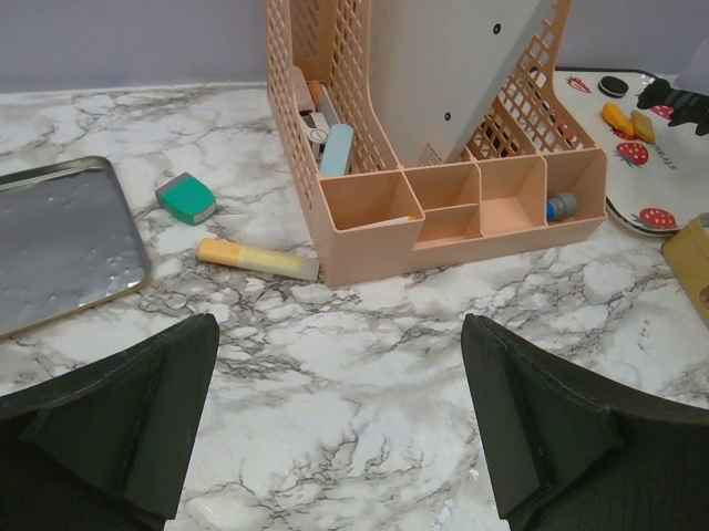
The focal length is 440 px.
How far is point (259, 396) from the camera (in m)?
0.364
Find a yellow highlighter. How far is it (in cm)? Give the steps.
Position in the image: (217, 251)
Edge pixels: (199, 247), (318, 271)
Apparent size = √((318 − 199)² + (271 − 247)²) = 121 px
Actual size ≈ 11.7 cm
Depth = focal length × actual size ÷ apparent size = 440 × 11.7 ÷ 121 = 42.5 cm
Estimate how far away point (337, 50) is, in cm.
53.9
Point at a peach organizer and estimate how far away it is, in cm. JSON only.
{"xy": [479, 207], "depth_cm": 43.9}
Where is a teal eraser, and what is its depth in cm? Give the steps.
Position in the image: (185, 198)
Edge pixels: (172, 214), (202, 183)
Apparent size = √((202 − 172)² + (214 − 183)²) = 43 px
Actual size ≈ 4.5 cm
Depth = focal length × actual size ÷ apparent size = 440 × 4.5 ÷ 43 = 46.0 cm
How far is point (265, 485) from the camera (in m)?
0.328
